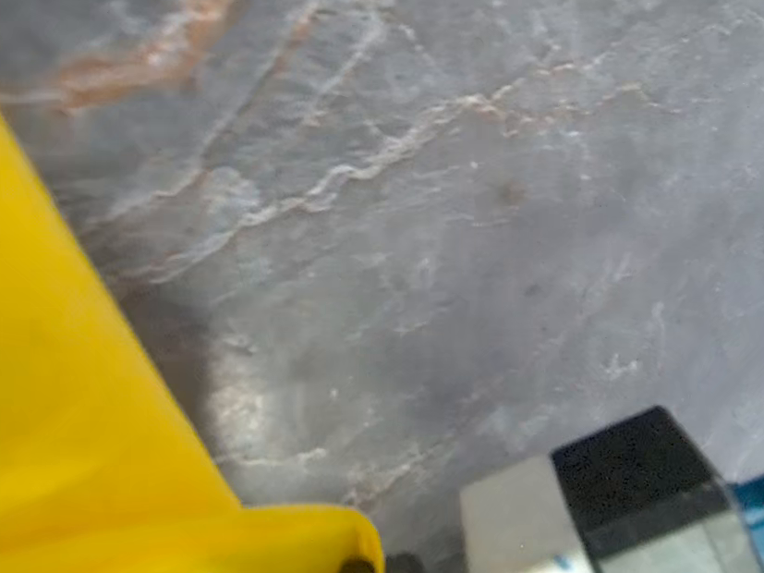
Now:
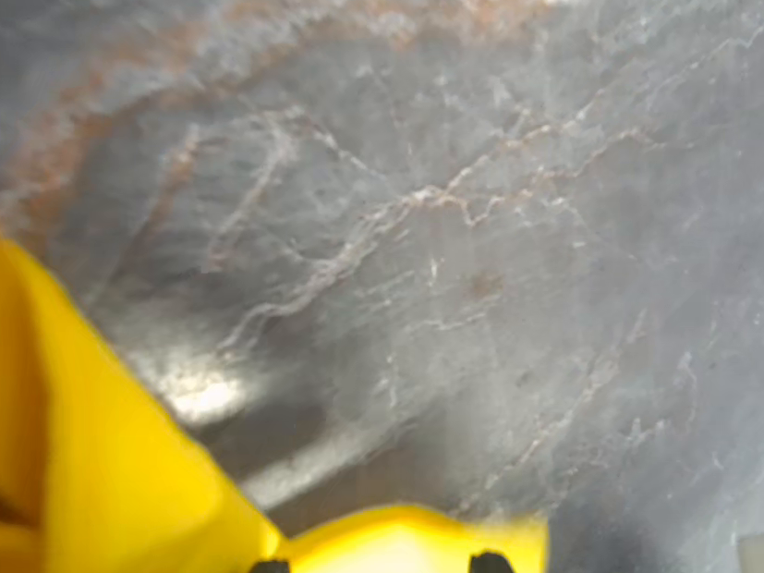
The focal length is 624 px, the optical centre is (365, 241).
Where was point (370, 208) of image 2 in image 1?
[433, 101]
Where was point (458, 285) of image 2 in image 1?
[491, 189]
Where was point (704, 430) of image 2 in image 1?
[667, 381]
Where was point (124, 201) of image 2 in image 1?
[256, 46]
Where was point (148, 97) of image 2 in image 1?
out of view
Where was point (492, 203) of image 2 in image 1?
[523, 122]
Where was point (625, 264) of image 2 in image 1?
[619, 206]
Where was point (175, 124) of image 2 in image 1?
out of view
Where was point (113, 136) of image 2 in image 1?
out of view
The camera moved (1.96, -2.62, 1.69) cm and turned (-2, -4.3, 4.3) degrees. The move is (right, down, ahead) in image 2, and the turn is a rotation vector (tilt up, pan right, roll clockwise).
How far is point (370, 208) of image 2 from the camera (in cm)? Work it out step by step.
In image 1: (433, 101)
Lens distortion: small, but non-square pixels can throw off triangulation
Depth by eye ≈ 10.4 cm
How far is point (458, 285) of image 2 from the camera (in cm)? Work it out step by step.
In image 1: (491, 189)
Lens distortion: small
Corrected for the turn = (491, 189) rotated by (2, 4.3, -4.3) degrees = (536, 155)
Parallax in y = 155 − 285 = -130 px
Pixels from centre = 155 − 241 = -86 px
Depth = (focal length × move down − pixels from centre × move ahead) ÷ parallax = (624 × (-2.62) − (-86) × 1.69) ÷ (-130) = (-1634.88 − (-145.34)) ÷ (-130) = -1489.54 ÷ (-130) = 11.5 cm
